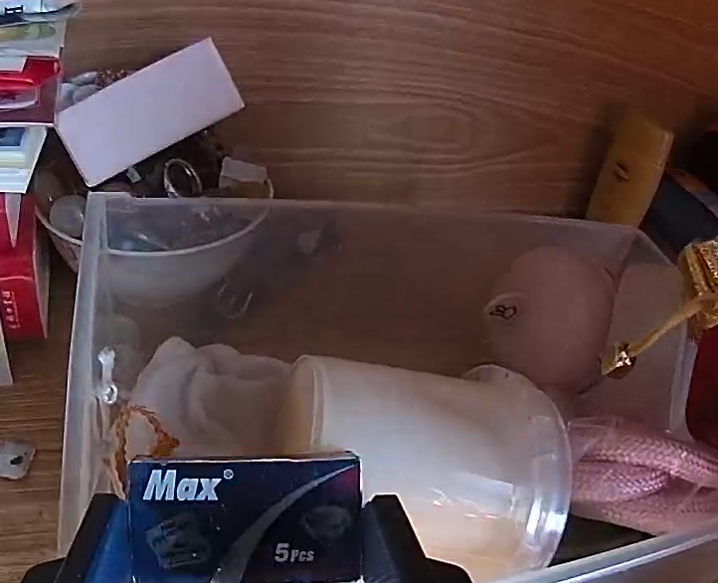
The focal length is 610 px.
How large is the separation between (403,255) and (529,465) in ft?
0.448

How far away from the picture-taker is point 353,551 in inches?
4.48

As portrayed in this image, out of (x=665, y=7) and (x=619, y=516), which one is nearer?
(x=619, y=516)

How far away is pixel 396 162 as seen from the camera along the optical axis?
37.6 centimetres

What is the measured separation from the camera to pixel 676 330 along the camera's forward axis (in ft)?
0.606

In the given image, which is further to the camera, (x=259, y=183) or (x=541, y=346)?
(x=259, y=183)

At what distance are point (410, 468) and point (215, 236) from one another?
13.6cm

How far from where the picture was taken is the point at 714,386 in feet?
0.555

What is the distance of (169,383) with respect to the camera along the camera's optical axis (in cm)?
16.3

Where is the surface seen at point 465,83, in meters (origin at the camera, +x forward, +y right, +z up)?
(0.360, 0.069, 0.128)

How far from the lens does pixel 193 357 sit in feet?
0.577

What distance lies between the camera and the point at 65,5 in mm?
188

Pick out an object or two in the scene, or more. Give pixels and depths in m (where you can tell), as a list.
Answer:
- cream cup (428, 452): 0.135 m
- clear plastic bin (627, 578)
- bowl (159, 263): 0.229 m
- pink cord (646, 467)

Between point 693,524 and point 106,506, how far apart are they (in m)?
0.156

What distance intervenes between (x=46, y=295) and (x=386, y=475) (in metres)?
0.182

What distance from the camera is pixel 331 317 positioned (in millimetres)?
278

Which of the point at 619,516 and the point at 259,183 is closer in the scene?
the point at 619,516

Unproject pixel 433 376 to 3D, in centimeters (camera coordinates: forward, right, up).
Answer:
(15.7, 1.9, -2.2)
